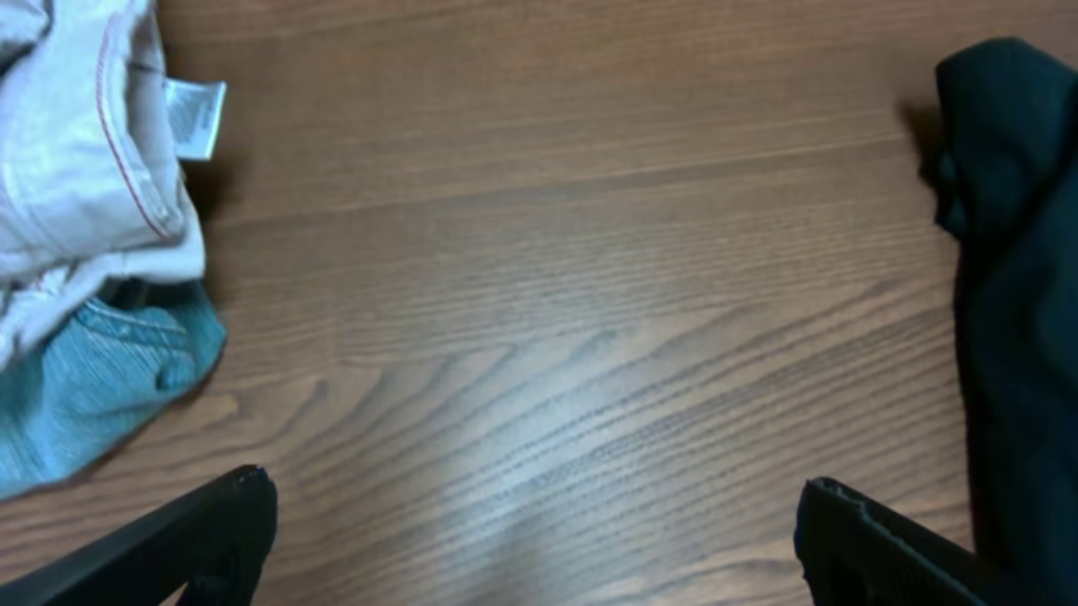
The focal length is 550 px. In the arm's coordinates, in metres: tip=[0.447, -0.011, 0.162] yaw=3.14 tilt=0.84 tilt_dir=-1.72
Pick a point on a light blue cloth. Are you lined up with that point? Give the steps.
Light blue cloth: pixel (128, 356)
Going straight down, the gripper lands at: (480, 508)
Offset right in the picture ≈ -0.134 m
Offset up in the picture ≈ 0.050 m
Picture right, in the arm's axes = (cos(yaw), sin(yaw)) = (cos(3.14), sin(3.14)) = (-1.000, 0.002)
Picture up, in the arm's axes = (-sin(yaw), cos(yaw)) = (-0.002, -1.000)
Move = offset right × picture right + offset up × picture up = -0.134 × (-1.000, 0.002) + 0.050 × (-0.002, -1.000) = (0.134, -0.050) m
Goal = tip + move = (0.447, -0.011) + (0.134, -0.050) = (0.581, -0.061) m
Distance to move = √(0.134² + (-0.050)²) = 0.143 m
Lined up (within 0.02 m)? 0.143 ≥ 0.02, so no
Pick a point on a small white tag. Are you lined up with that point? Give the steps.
Small white tag: pixel (192, 100)
Going straight down, the gripper lands at: (480, 508)
Offset right in the picture ≈ -0.134 m
Offset up in the picture ≈ 0.162 m
Picture right, in the arm's axes = (cos(yaw), sin(yaw)) = (cos(3.14), sin(3.14)) = (-1.000, 0.002)
Picture up, in the arm's axes = (-sin(yaw), cos(yaw)) = (-0.002, -1.000)
Move = offset right × picture right + offset up × picture up = -0.134 × (-1.000, 0.002) + 0.162 × (-0.002, -1.000) = (0.134, -0.162) m
Goal = tip + move = (0.447, -0.011) + (0.134, -0.162) = (0.581, -0.173) m
Distance to move = √(0.134² + (-0.162)²) = 0.210 m
Lined up (within 0.02 m)? 0.210 ≥ 0.02, so no
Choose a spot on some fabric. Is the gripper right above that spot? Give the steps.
Fabric: pixel (1008, 90)
Going straight down, the gripper lands at: (480, 508)
Offset right in the picture ≈ 0.292 m
Offset up in the picture ≈ 0.229 m
Picture right, in the arm's axes = (cos(yaw), sin(yaw)) = (cos(3.14), sin(3.14)) = (-1.000, 0.002)
Picture up, in the arm's axes = (-sin(yaw), cos(yaw)) = (-0.002, -1.000)
Move = offset right × picture right + offset up × picture up = 0.292 × (-1.000, 0.002) + 0.229 × (-0.002, -1.000) = (-0.292, -0.228) m
Goal = tip + move = (0.447, -0.011) + (-0.292, -0.228) = (0.155, -0.239) m
Distance to move = √((-0.292)² + (-0.228)²) = 0.370 m
Lined up (within 0.02 m)? 0.370 ≥ 0.02, so no
